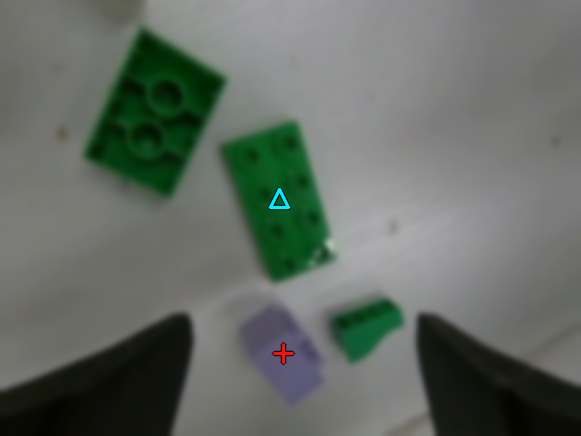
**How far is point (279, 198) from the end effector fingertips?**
Roughly 59 millimeters.

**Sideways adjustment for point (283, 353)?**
Roughly 9 millimeters to the left for point (283, 353).

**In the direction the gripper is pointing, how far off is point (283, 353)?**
8 millimeters from the fingertips.

